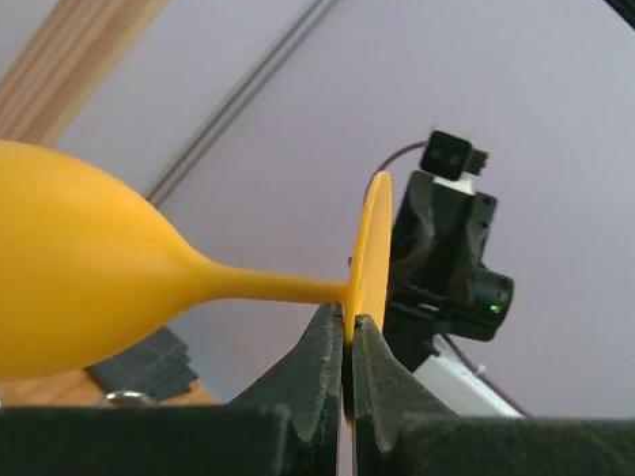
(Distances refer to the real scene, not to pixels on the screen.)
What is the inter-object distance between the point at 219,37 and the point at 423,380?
577 mm

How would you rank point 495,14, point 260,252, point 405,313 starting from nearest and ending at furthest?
point 405,313, point 495,14, point 260,252

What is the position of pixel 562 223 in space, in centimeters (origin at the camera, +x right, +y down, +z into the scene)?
(39.6, -2.3, 83.4)

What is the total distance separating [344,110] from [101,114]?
38.9 cm

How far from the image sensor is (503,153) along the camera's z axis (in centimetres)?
85.0

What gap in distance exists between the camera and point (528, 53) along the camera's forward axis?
32.47 inches

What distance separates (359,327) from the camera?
0.404 ft

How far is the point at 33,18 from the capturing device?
540 mm

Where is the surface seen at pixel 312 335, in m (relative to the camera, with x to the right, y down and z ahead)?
(-0.001, 0.022, 0.118)

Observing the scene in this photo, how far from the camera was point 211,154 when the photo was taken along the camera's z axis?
99.3 cm

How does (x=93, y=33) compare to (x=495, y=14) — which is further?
(x=495, y=14)

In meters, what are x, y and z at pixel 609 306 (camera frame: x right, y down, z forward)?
(0.474, 0.111, 0.827)

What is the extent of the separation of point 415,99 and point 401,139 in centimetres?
6.8

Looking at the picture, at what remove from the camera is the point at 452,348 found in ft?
1.816

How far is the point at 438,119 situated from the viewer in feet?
2.873

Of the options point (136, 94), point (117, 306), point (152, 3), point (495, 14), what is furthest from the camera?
point (495, 14)

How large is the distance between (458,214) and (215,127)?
621 millimetres

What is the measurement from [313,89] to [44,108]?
2.066 ft

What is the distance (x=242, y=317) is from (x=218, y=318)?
50 millimetres

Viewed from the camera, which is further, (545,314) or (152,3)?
(545,314)

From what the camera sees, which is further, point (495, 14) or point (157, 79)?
point (495, 14)

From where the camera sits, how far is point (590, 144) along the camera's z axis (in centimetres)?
81.0

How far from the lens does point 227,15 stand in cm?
77.3
